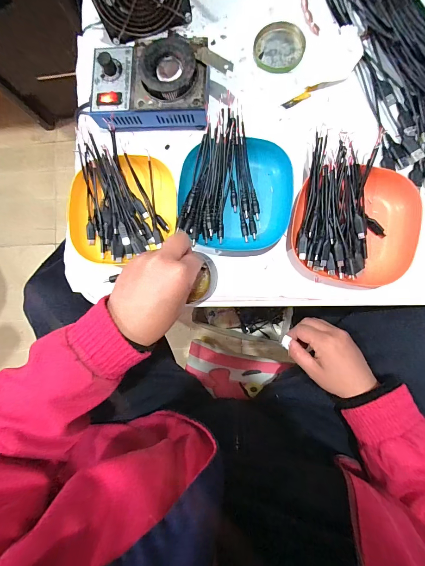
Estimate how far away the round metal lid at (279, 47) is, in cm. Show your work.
Edge pixels: (253, 47), (305, 47)
Physical size: about 7.1 cm
Size in pixels = 305 - 253 = 52 px
Focal length: about 300 px
Depth = focal length * physical size / size in pixels = 300 * 7.1 / 52 = 41.0 cm
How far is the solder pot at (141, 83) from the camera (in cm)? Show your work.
Edge pixels: (91, 81), (208, 81)
Physical size: about 15.2 cm
Size in pixels = 208 - 91 = 117 px
Depth = focal length * physical size / size in pixels = 300 * 15.2 / 117 = 39.0 cm
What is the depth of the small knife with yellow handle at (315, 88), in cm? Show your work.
Edge pixels: (283, 108), (343, 78)
Physical size: about 8.8 cm
Size in pixels = sqrt((343 - 283)^2 + (108 - 78)^2) = 67 px
Depth = focal length * physical size / size in pixels = 300 * 8.8 / 67 = 39.4 cm
